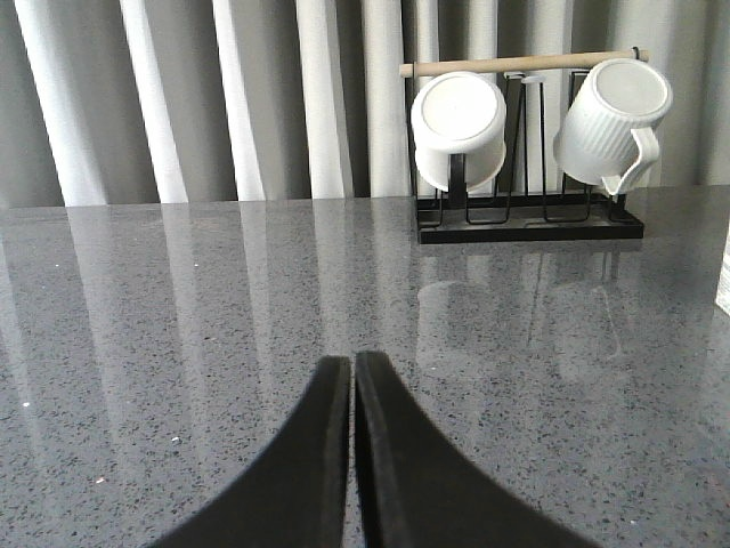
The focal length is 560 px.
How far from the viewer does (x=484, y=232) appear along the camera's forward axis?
58.6 cm

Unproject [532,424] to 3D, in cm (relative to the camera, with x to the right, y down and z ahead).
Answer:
(9.2, 9.7, 31.2)

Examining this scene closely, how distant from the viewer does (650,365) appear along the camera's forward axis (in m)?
0.357

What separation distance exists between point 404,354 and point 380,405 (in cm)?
30.6

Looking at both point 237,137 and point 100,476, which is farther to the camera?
point 237,137

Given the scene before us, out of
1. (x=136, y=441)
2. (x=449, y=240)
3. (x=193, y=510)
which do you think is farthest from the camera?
(x=449, y=240)

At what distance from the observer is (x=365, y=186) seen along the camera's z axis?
81.4 centimetres

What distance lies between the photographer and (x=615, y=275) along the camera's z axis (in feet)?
1.600

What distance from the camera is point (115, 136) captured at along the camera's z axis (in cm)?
82.8

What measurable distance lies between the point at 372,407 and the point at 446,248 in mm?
495

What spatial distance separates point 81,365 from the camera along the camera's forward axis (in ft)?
1.331

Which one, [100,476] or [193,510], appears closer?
[193,510]

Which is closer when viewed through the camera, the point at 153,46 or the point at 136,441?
the point at 136,441

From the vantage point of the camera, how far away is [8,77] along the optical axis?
0.793m

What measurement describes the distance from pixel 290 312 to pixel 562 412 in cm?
22.8

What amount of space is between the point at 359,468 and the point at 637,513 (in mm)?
214

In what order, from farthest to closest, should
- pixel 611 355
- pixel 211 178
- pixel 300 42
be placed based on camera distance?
pixel 211 178 > pixel 300 42 > pixel 611 355

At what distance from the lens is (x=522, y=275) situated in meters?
0.500

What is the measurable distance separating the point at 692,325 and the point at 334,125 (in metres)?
0.504

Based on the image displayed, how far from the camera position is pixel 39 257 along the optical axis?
2.092ft

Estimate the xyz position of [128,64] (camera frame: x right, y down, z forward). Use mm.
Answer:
(-332, -257, 787)

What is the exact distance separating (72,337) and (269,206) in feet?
1.205

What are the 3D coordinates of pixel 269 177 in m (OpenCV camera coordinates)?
(-0.137, -0.102, 0.798)
